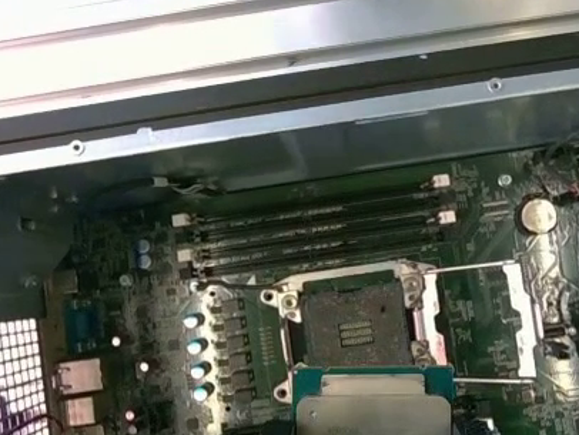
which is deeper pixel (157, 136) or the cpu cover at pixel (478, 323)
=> cpu cover at pixel (478, 323)
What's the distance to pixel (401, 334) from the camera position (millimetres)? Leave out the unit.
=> 315
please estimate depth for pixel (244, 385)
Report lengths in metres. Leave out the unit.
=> 0.321
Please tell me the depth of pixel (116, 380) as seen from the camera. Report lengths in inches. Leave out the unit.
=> 12.9
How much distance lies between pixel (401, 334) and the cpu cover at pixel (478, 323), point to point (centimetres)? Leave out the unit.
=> 4.5
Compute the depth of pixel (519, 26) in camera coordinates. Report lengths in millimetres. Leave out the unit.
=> 337
